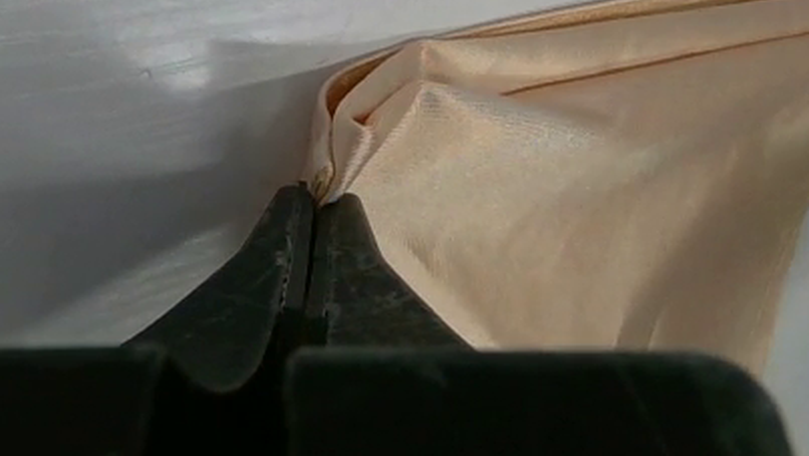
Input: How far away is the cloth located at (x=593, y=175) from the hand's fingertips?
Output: 9.6 cm.
